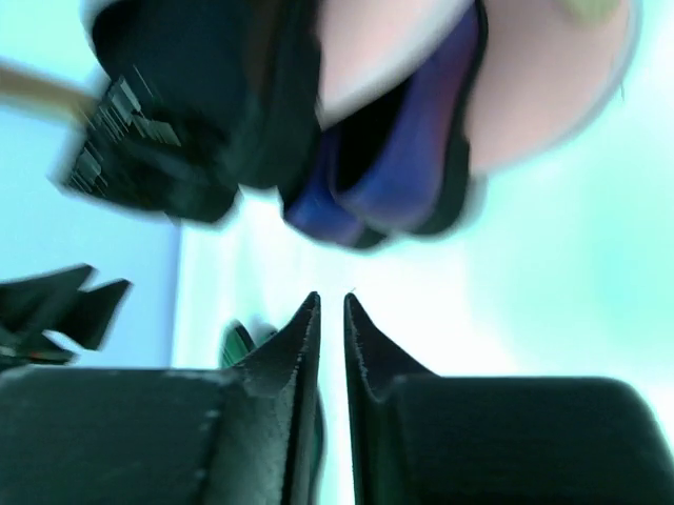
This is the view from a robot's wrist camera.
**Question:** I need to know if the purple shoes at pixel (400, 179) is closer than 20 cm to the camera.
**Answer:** Nope.

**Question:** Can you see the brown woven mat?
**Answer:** Nope.

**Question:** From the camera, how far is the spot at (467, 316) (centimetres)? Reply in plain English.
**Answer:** Roughly 36.0 cm from the viewpoint.

